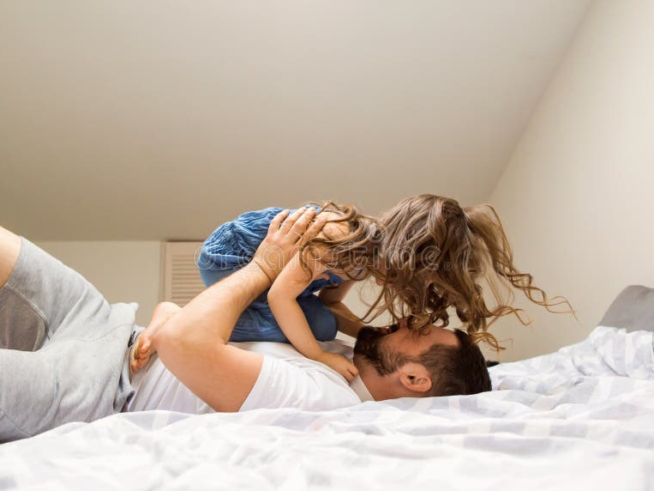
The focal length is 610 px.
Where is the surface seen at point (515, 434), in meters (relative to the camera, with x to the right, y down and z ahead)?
(0.28, 0.28, 0.90)

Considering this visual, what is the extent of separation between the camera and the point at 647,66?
2.14 meters

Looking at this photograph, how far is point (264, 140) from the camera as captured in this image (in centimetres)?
316

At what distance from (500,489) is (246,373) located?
0.58 metres

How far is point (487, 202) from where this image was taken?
356cm

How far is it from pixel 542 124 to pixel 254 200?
1603 millimetres

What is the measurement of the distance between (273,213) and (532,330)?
2027 mm

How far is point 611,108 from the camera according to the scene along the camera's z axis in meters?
2.38

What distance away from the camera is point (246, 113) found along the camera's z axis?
9.90ft

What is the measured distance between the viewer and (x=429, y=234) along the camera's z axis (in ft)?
4.23

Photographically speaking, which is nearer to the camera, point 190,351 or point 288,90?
point 190,351

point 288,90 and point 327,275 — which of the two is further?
point 288,90

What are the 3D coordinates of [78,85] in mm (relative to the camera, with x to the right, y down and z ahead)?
(-1154, -742, 2805)

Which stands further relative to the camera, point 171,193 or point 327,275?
point 171,193

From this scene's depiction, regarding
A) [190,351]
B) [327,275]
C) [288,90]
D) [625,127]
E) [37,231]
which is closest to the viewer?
[190,351]

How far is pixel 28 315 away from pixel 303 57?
1865mm

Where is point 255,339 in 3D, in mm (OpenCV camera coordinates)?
(-169, 223, 1437)

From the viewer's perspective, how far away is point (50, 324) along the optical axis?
1.34 m

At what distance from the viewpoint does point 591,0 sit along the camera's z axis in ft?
8.44

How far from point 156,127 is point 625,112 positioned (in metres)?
2.12

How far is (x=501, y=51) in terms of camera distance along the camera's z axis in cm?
276

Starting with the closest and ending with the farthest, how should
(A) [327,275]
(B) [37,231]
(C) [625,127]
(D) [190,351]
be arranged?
(D) [190,351]
(A) [327,275]
(C) [625,127]
(B) [37,231]

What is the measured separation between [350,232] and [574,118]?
1.73 m
